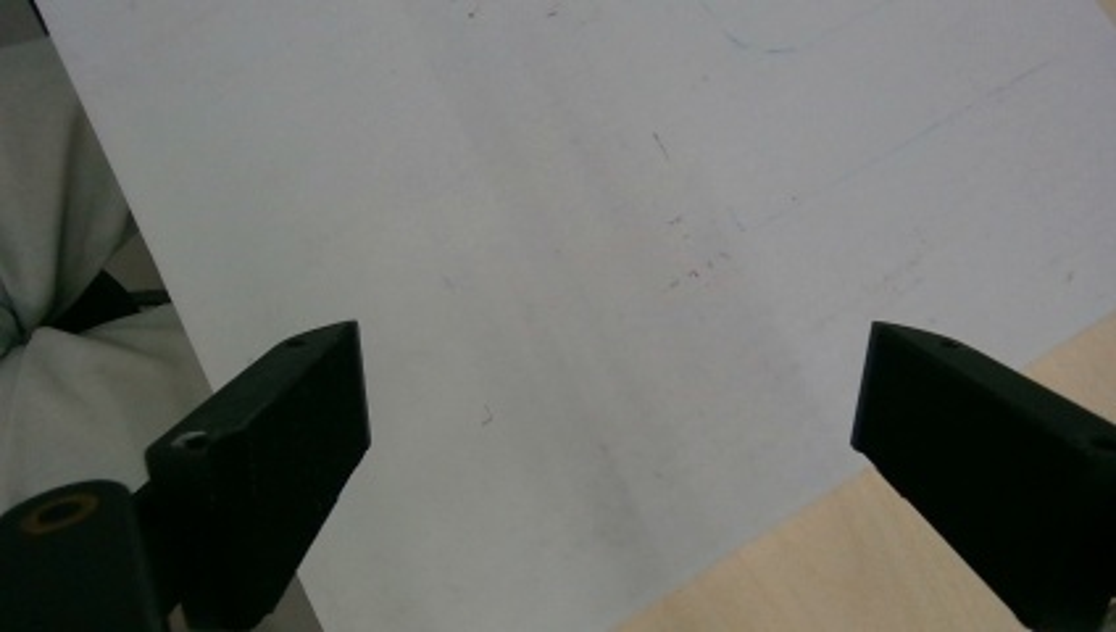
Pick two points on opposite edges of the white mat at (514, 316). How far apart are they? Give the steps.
Actual span: about 44.1 cm
Edge pixels: (182, 316), (1098, 316)
Span in pixels = 1098 - 182 = 916 px
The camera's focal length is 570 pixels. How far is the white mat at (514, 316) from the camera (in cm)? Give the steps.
Depth = focal length * actual span / span in pixels = 570 * 44.1 / 916 = 27.4 cm
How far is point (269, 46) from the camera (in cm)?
28.2
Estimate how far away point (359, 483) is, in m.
0.247
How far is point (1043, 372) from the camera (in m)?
0.278
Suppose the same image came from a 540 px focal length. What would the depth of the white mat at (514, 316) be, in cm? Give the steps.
Depth = focal length * actual span / span in pixels = 540 * 44.1 / 916 = 26.0 cm
